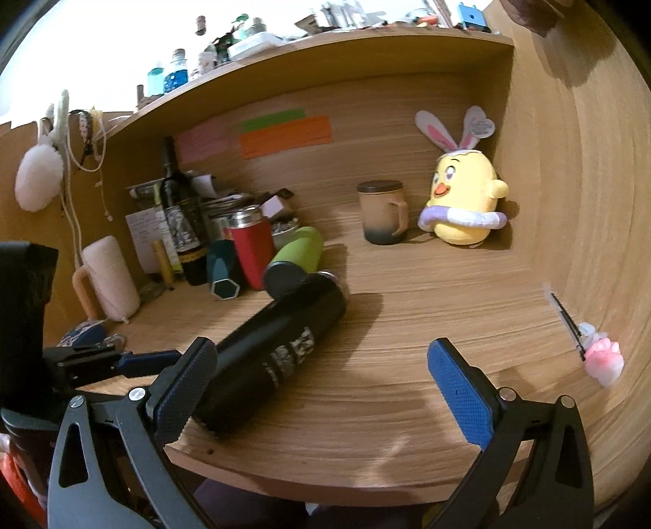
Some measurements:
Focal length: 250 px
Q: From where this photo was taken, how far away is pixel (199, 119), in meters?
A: Estimated at 0.466m.
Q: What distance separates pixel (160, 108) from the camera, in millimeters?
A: Its depth is about 300mm.
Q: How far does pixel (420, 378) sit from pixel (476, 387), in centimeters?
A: Looks like 14.2cm.
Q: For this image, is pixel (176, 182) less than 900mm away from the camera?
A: yes
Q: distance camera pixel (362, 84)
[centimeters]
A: I'd estimate 41.4cm.
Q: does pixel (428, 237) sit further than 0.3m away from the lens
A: yes
